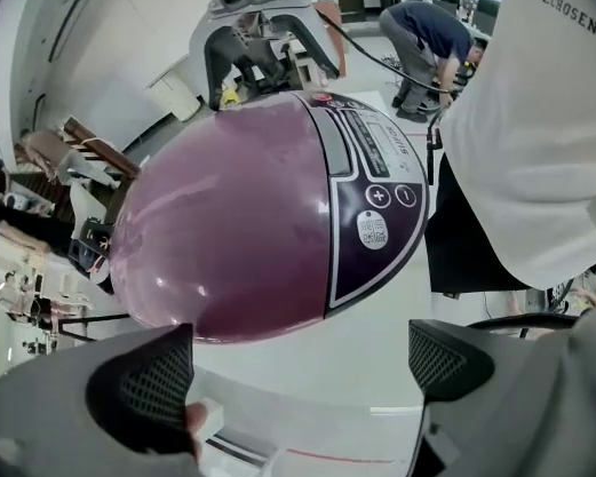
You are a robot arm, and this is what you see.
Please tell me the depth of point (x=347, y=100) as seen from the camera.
14.1 cm
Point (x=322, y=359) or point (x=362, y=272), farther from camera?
point (x=322, y=359)
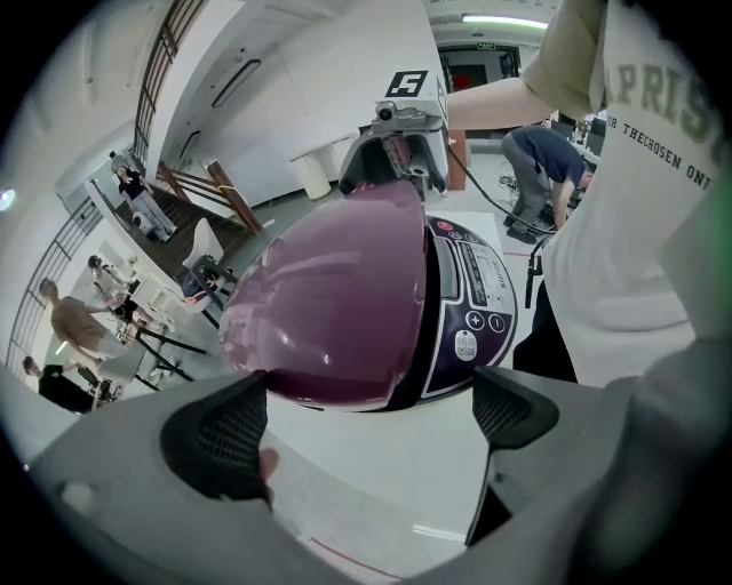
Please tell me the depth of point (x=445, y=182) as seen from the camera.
15.9 cm
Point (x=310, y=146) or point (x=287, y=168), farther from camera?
point (x=287, y=168)
